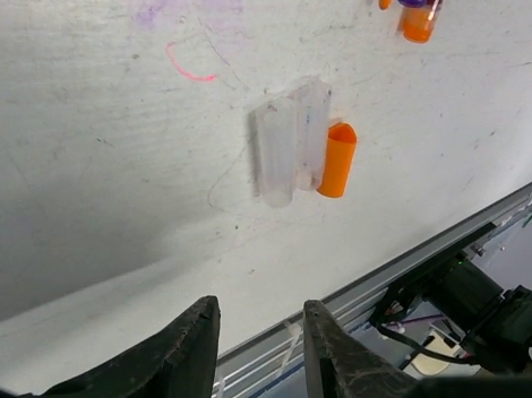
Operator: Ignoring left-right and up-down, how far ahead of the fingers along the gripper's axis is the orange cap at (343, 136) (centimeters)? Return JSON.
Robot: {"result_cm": 6.1}
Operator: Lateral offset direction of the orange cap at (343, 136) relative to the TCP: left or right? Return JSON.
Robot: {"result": "right"}
